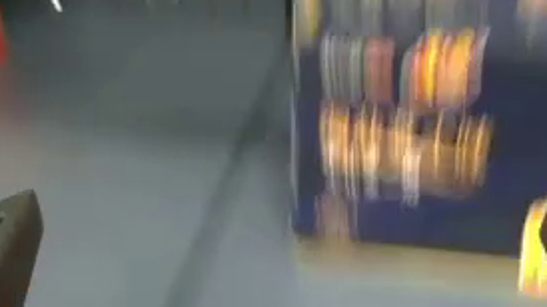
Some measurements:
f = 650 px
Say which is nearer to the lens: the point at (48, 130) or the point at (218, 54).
the point at (48, 130)
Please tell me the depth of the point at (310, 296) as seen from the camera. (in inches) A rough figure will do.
10 inches
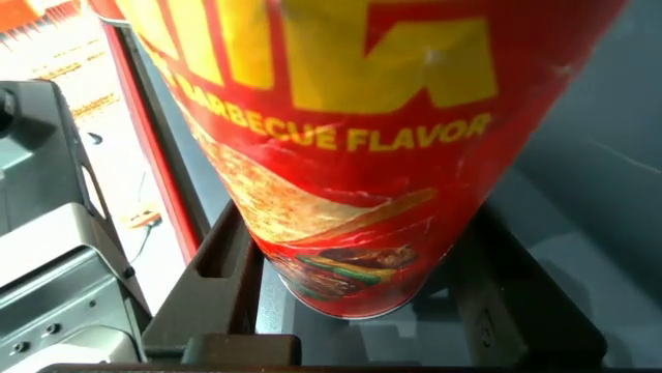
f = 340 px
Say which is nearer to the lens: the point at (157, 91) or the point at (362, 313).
the point at (362, 313)
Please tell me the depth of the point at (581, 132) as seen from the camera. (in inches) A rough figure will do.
7 inches
